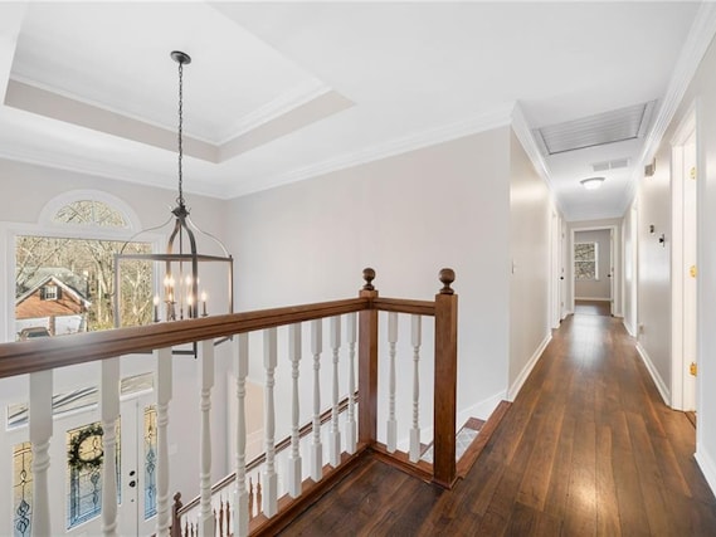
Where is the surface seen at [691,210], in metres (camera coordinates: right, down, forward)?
(2.45, -0.43, 2.37)

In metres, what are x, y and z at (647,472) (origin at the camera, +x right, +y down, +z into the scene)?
(1.56, 1.10, 1.74)

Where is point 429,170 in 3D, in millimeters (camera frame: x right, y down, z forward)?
(671, -922, 2976)

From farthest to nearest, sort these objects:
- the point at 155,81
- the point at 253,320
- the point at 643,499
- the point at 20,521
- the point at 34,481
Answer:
the point at 20,521 → the point at 155,81 → the point at 643,499 → the point at 253,320 → the point at 34,481

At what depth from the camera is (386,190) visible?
10.8 feet

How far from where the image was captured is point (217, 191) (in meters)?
4.98

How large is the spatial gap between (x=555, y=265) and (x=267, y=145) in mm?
4900

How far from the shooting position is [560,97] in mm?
2440

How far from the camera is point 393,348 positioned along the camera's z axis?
68.3 inches

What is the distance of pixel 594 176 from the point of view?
15.1ft

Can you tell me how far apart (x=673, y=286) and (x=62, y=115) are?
16.9ft

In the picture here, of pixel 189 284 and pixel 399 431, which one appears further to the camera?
pixel 399 431

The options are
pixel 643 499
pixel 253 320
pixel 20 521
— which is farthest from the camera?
pixel 20 521

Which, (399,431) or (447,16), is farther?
(399,431)

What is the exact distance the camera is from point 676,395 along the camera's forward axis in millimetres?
2435

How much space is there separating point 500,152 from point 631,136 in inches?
73.3

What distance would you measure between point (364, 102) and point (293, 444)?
2394mm

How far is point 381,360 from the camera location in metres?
3.26

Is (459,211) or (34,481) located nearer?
(34,481)

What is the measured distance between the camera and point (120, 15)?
1908 mm

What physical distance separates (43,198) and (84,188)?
0.40 meters

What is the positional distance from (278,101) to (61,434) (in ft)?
13.8

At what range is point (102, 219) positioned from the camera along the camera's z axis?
12.5 ft
